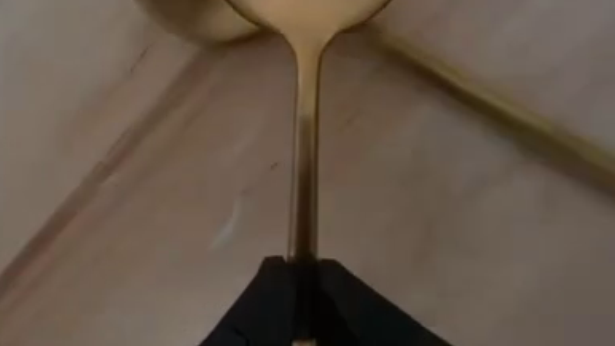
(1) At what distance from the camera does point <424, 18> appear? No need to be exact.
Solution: 11 cm
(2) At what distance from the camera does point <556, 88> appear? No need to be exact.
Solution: 11 cm
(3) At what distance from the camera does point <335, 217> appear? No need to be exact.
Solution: 12 cm
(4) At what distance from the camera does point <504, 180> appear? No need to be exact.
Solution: 12 cm
